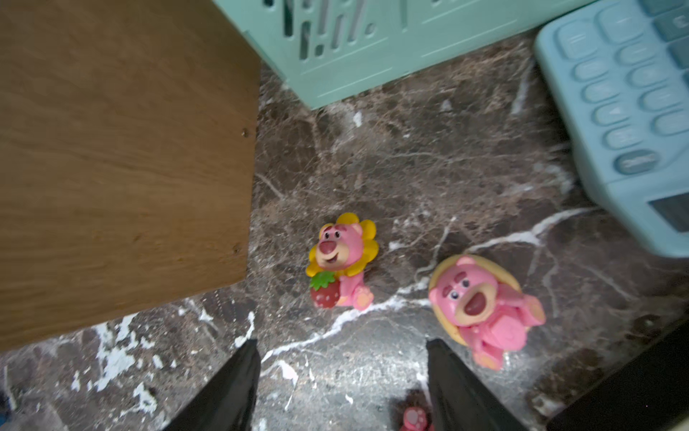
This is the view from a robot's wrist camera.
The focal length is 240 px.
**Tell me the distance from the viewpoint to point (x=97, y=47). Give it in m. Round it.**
approx. 0.11 m

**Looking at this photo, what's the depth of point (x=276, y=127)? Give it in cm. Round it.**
approx. 22 cm

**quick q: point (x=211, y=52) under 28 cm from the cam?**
yes

